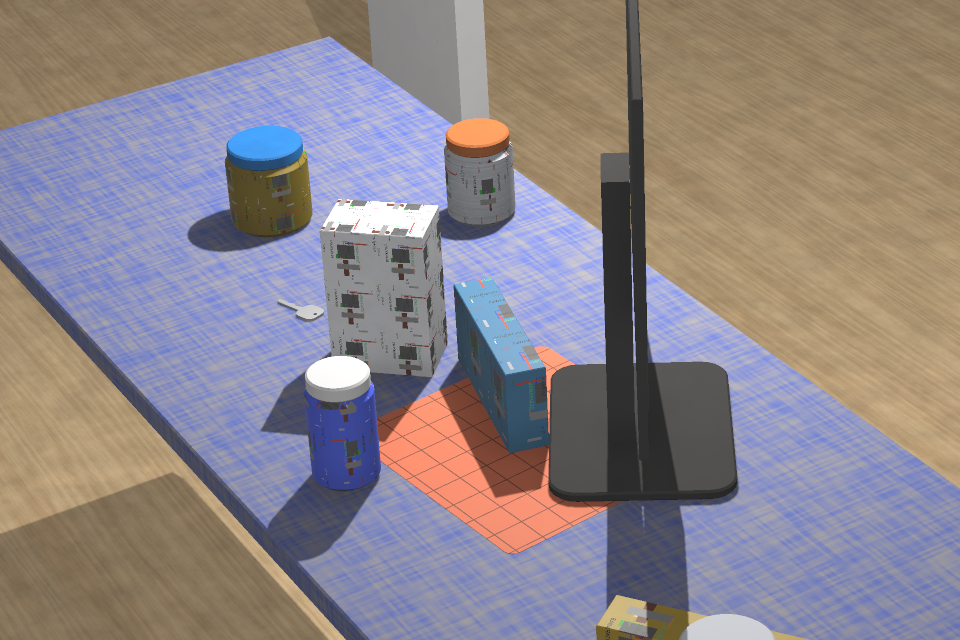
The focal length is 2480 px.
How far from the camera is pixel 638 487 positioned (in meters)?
2.216

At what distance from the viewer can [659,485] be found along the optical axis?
221.7 cm

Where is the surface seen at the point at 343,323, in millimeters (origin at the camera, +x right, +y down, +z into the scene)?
(-132, 3, 2401)

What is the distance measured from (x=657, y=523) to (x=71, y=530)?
1.710 meters

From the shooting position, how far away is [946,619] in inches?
80.66

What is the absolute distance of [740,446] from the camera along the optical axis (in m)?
2.282

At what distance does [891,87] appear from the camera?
15.925 ft

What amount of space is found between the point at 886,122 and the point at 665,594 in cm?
276.8

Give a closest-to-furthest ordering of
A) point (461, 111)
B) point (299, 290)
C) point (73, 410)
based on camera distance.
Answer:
1. point (299, 290)
2. point (73, 410)
3. point (461, 111)

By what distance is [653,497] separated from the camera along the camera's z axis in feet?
7.254

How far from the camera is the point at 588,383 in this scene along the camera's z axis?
7.770ft

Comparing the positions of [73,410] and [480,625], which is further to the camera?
[73,410]

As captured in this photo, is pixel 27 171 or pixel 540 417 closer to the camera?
pixel 540 417

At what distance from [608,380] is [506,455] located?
0.123m

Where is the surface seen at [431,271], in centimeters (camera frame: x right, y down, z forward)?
(-4.7, -4.7, 237.5)

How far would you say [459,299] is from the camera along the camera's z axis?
2378 mm

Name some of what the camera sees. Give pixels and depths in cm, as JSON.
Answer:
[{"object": "jar", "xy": [479, 172], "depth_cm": 262.7}]

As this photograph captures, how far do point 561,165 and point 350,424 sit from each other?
2.476 m
